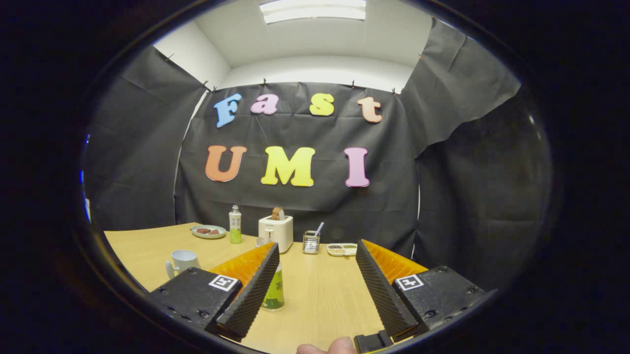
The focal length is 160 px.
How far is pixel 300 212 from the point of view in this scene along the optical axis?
3.019 ft

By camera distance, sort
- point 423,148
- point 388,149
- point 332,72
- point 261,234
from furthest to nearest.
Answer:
point 332,72
point 388,149
point 423,148
point 261,234

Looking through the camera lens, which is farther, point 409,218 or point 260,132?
point 260,132

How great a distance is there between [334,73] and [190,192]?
5.717 ft

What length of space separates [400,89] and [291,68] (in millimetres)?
1135

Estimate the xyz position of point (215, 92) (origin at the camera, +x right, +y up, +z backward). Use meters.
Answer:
(-1.072, 1.034, -1.101)

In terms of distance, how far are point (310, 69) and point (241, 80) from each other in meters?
0.738

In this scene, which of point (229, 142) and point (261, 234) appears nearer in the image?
point (261, 234)

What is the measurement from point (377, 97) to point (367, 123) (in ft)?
1.161

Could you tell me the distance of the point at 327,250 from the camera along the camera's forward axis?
675mm

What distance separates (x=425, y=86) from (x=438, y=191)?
2.475 feet

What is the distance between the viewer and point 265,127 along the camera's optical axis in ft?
3.411

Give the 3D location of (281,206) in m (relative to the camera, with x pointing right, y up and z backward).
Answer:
(-0.226, -0.180, -0.924)

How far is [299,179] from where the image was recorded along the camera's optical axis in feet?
3.179

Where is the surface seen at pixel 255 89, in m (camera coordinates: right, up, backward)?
(-0.586, 0.951, -1.123)

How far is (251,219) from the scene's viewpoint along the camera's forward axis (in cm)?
89.1

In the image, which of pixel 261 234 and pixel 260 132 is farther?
pixel 260 132

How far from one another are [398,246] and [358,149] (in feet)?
2.540

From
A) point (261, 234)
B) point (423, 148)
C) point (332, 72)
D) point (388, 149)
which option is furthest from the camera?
point (332, 72)

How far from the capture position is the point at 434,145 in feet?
2.272

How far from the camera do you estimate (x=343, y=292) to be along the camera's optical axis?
313 mm

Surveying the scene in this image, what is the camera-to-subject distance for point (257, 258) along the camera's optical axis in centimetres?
10.7

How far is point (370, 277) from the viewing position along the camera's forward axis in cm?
9.3
